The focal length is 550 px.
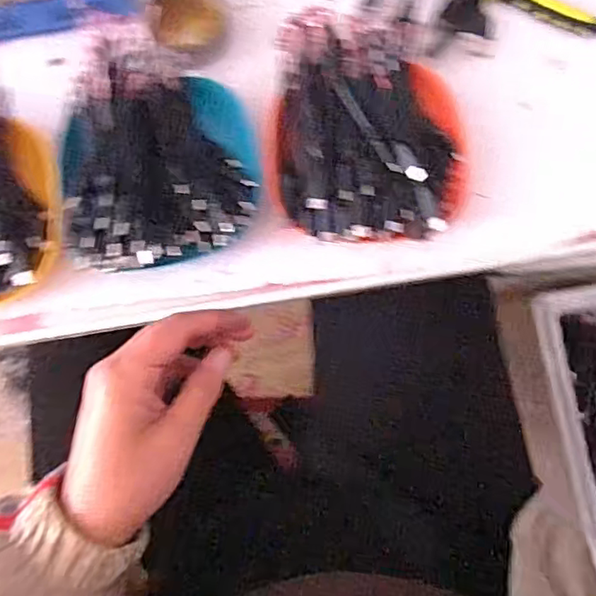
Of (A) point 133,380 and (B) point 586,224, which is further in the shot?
(B) point 586,224

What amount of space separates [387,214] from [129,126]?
18.8cm

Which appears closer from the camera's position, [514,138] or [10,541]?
[10,541]

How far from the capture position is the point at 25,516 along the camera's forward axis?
12.06 inches

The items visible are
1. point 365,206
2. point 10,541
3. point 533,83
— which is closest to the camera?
point 10,541

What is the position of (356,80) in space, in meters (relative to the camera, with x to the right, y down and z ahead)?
(0.042, -0.154, 0.370)

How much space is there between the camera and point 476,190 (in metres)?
0.413

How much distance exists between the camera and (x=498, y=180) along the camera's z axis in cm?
41.3

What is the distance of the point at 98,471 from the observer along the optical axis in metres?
0.302

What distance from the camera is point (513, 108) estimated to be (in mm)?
410

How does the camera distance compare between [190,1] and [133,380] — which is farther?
[190,1]

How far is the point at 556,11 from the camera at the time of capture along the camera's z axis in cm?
40.4

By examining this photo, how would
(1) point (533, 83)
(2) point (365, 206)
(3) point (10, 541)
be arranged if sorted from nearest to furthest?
(3) point (10, 541), (2) point (365, 206), (1) point (533, 83)

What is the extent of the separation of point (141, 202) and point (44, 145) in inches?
3.50

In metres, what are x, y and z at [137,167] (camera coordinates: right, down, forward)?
(-0.107, -0.090, 0.373)

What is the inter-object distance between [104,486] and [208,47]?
29.7 centimetres

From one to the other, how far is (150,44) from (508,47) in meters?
0.278

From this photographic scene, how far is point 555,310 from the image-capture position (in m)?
0.661

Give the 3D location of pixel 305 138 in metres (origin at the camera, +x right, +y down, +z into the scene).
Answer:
(0.006, -0.112, 0.374)

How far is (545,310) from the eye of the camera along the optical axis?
2.172 ft

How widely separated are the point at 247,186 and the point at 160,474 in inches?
7.29

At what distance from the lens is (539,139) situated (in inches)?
15.98

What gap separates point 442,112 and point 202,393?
0.247 m
